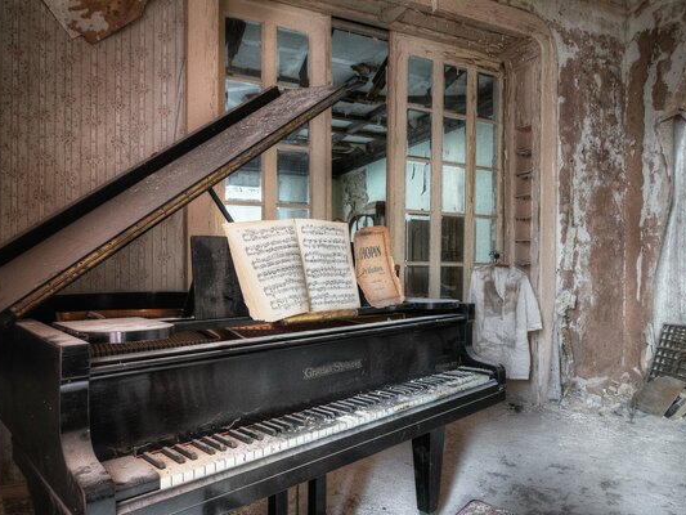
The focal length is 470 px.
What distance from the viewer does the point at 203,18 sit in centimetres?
265

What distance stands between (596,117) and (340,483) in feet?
11.4

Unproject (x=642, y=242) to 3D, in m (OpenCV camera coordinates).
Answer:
(2.55, -0.13, 4.00)

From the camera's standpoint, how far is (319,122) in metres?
3.32

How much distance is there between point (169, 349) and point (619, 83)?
4.33 m

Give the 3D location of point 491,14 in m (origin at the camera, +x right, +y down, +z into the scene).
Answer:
(1.11, -1.82, 3.55)

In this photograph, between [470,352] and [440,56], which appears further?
[440,56]

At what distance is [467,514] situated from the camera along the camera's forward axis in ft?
6.56

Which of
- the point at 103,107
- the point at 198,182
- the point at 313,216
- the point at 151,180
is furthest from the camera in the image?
the point at 313,216

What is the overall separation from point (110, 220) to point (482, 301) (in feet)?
10.2

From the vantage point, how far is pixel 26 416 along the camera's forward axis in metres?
1.21

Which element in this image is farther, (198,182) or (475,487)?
(475,487)

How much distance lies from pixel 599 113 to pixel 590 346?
1.94 metres

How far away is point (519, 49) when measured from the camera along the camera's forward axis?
154 inches

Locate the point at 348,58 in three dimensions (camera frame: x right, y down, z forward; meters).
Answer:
(0.05, -1.86, 4.44)

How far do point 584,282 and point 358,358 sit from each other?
2.99 m

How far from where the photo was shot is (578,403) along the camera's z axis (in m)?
3.82

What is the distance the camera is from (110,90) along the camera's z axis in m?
2.52

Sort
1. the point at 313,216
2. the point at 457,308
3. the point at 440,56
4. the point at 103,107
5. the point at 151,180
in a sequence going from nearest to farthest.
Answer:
the point at 151,180, the point at 457,308, the point at 103,107, the point at 313,216, the point at 440,56

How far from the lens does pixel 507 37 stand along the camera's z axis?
3.81m

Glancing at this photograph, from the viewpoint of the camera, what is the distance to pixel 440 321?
1957 millimetres

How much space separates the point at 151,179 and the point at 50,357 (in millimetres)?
796
